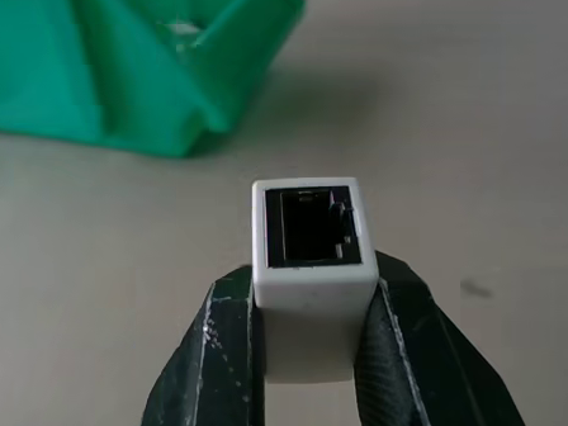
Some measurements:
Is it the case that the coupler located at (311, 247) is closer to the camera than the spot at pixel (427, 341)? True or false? false
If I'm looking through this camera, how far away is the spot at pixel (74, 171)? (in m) 0.203m
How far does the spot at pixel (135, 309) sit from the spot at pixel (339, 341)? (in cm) 8.3cm
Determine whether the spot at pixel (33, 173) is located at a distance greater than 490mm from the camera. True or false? false
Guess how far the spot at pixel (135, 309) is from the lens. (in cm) 14.5cm
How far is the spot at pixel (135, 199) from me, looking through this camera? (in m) 0.186m
